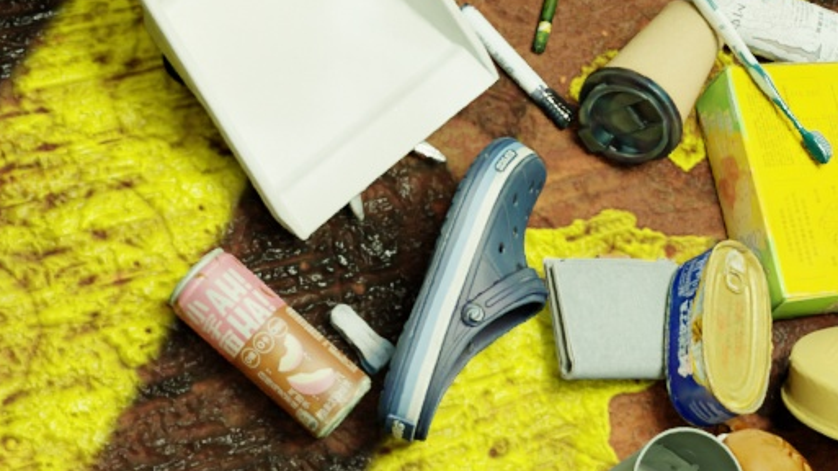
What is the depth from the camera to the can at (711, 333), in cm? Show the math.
Opposite edges: (721, 242), (719, 424)
Real size across the view ≈ 14.3 cm
Size in pixels = √((721 − 719)² + (424 − 242)²) = 182 px
Focal length ≈ 1500 px
Distance from the camera = focal length × real size ÷ size in pixels = 1500 × 14.3 ÷ 182 = 117.9 cm
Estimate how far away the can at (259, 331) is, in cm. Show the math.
Opposite edges: (189, 270), (349, 412)
Real size across the view ≈ 15.3 cm
Size in pixels = √((349 − 189)² + (412 − 270)²) = 214 px
Distance from the camera = focal length × real size ÷ size in pixels = 1500 × 15.3 ÷ 214 = 107.2 cm
